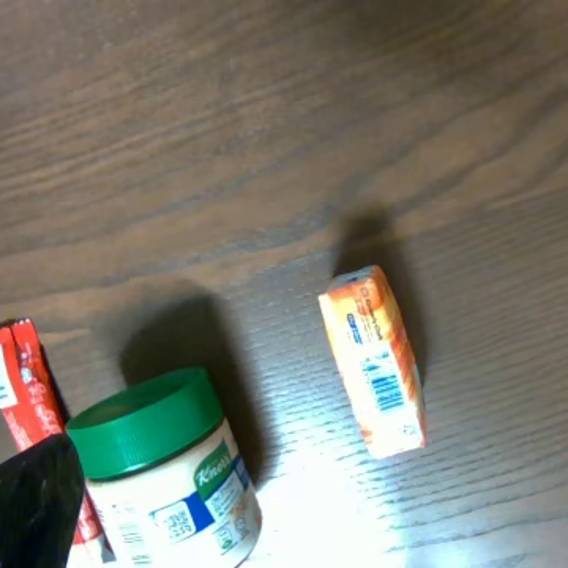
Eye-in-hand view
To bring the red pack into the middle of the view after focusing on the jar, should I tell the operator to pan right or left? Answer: left
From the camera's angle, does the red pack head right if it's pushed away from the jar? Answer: no
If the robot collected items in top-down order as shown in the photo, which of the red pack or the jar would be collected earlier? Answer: the red pack
